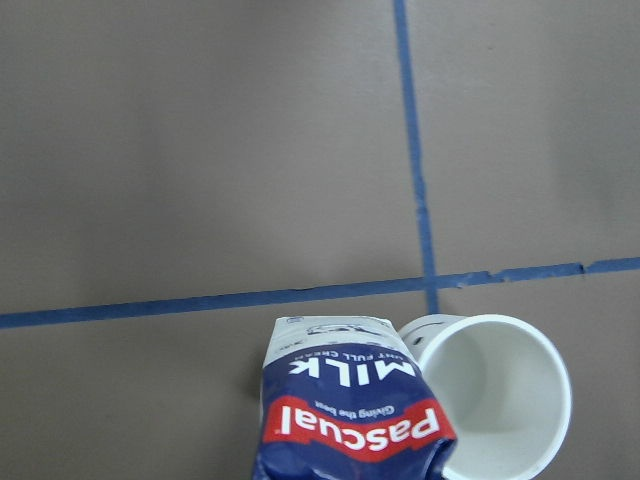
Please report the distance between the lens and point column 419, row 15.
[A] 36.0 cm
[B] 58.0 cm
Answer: [A] 36.0 cm
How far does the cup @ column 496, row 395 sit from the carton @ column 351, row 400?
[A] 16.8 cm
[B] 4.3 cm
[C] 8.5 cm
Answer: [A] 16.8 cm
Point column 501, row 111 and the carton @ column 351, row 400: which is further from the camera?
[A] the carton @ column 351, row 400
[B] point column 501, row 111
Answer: [B] point column 501, row 111
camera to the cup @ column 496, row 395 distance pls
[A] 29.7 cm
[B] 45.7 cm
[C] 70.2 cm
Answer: [A] 29.7 cm
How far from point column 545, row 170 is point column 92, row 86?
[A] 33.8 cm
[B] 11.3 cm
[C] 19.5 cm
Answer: [A] 33.8 cm
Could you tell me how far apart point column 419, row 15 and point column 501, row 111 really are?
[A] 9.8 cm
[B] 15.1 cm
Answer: [A] 9.8 cm
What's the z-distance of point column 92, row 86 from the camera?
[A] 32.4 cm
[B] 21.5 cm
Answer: [A] 32.4 cm
